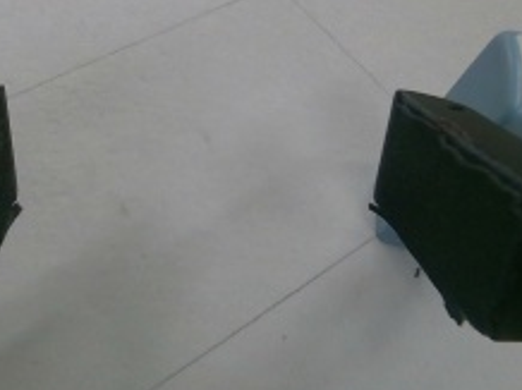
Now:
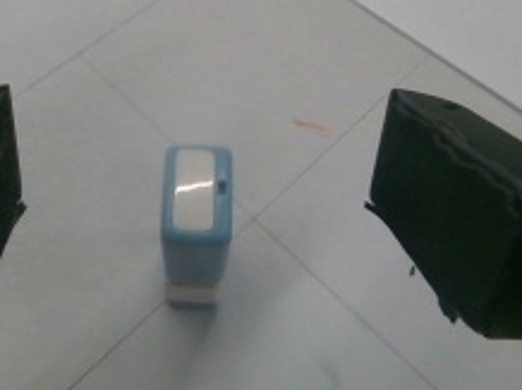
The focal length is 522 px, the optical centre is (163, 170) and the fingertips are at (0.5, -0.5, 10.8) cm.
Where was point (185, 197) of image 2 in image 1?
out of view
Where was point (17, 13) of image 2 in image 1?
out of view
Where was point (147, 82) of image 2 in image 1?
[349, 21]
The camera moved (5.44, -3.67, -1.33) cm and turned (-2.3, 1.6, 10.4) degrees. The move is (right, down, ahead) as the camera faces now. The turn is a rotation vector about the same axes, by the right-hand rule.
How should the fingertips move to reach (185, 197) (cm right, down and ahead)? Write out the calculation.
In image 1: out of view, so can't triangulate
Depth: about 10.5 cm
Right of the camera = (x - centre x) * depth / focal length = (185 - 163) * 10.5 / 522 = 0.4 cm
Down from the camera = (y - centre y) * depth / focal length = (197 - 170) * 10.5 / 522 = 0.5 cm
From the fingertips = (right, down, depth) - fingertips = (0.4, 0.5, 10.5) - (0.5, -0.5, 10.8) = (-0.1, 1.0, -0.3) cm
Between the fingers? yes
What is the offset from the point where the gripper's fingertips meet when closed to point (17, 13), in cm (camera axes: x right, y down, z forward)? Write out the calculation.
In image 1: out of view, so can't triangulate
Depth: about 20.8 cm
Right of the camera = (x - centre x) * depth / focal length = (17 - 163) * 20.8 / 522 = -5.8 cm
Down from the camera = (y - centre y) * depth / focal length = (13 - 170) * 20.8 / 522 = -6.3 cm
From the fingertips = (right, down, depth) - fingertips = (-5.8, -6.3, 20.8) - (0.5, -0.5, 10.8) = (-6.3, -5.8, 10.0) cm
Between the fingers? no
